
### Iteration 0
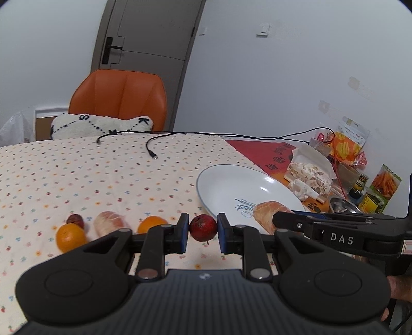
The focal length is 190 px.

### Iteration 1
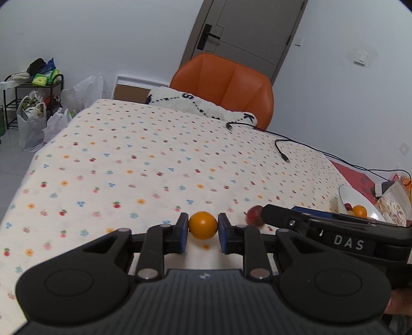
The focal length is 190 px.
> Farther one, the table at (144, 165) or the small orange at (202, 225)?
The table.
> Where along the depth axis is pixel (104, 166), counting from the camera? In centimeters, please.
20.8cm.
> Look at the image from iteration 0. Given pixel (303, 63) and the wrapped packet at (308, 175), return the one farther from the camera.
Pixel (303, 63).
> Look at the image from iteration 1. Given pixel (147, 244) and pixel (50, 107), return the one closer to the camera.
Pixel (147, 244).
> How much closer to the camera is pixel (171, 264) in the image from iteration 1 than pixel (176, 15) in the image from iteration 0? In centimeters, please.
112.7cm.
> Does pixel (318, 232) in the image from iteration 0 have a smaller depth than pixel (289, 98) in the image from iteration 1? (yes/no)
Yes.
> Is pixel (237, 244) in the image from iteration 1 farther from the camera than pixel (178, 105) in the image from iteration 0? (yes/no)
No.
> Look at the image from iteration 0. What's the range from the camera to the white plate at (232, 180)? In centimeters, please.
38.3cm.
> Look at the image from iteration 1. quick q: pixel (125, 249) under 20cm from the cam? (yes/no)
Yes.
